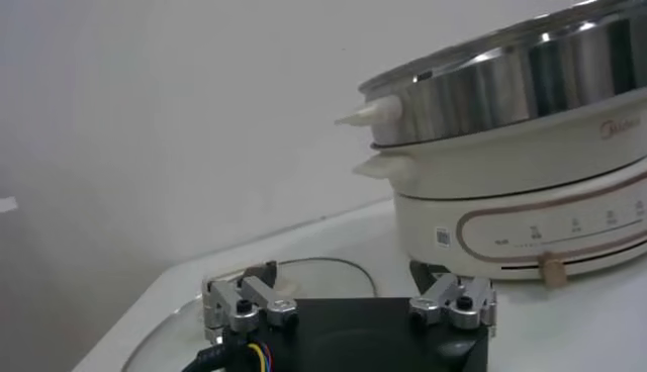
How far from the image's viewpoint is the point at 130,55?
2.023 ft

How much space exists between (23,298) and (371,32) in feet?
2.903

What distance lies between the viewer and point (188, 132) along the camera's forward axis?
655 millimetres

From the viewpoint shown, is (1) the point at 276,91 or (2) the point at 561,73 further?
(1) the point at 276,91

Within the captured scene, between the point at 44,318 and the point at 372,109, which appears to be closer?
the point at 372,109

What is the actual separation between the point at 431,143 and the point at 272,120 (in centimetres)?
43.6

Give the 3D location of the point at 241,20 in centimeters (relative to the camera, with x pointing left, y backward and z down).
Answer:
(16.4, -63.1, -32.1)

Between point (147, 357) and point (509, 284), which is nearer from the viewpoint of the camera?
point (509, 284)

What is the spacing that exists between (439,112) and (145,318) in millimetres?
481

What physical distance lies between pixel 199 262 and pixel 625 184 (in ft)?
2.153

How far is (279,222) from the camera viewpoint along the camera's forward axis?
0.712 m

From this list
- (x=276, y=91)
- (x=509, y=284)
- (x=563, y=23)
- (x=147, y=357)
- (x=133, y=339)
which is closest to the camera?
(x=563, y=23)

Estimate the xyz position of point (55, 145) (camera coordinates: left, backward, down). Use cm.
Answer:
(51.8, -62.6, -8.4)

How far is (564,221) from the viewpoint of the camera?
0.869 feet

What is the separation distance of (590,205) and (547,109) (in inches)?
3.36

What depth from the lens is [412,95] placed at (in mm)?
302

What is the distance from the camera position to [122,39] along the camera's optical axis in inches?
24.01

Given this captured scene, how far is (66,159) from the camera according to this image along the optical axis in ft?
2.076

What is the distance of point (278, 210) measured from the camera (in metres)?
0.707

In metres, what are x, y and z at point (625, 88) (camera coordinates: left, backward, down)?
(-0.220, -0.243, -0.074)

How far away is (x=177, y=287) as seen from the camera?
0.562 metres

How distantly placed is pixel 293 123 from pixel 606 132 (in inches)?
20.41

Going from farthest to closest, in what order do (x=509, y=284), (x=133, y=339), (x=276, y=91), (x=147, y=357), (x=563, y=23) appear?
(x=276, y=91), (x=133, y=339), (x=147, y=357), (x=509, y=284), (x=563, y=23)
